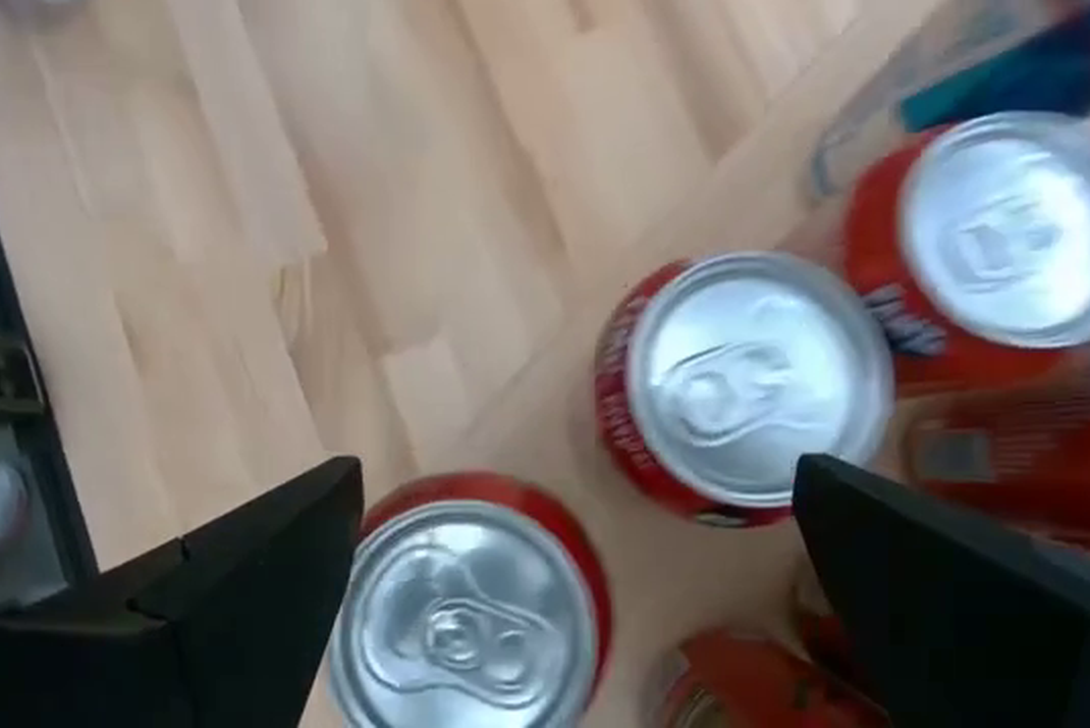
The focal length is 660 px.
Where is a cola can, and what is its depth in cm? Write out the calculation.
Location: (1003, 237)
Opposite edges: (952, 128), (1055, 366)
Size in pixels = sqrt((1055 - 952)**2 + (366 - 128)**2) = 259 px
Physical size ~ 5.7 cm
Depth = focal length * physical size / size in pixels = 660 * 5.7 / 259 = 14.5 cm
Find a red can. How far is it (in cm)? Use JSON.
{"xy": [1056, 453], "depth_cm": 18.3}
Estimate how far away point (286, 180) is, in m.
0.43
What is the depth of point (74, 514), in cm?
39.7
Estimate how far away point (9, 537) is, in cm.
39.3
